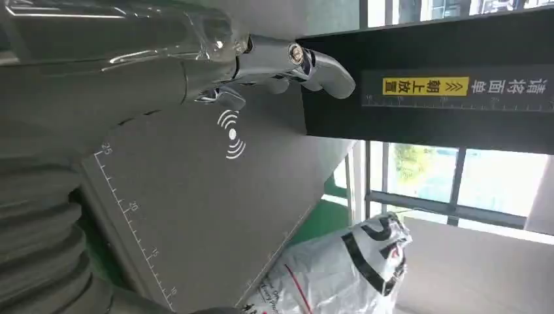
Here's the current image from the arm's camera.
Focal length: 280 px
I'd like the distance from the camera to the point at (113, 275). I need it in centimeters. Round it. Number only. 21
camera to the point at (93, 244) distance pls
I need it in centimeters. Round it. Number only. 20
Kindly provide the distance between the point at (93, 244) and the point at (113, 275). I need it in centimeters. Round it. Number only. 3
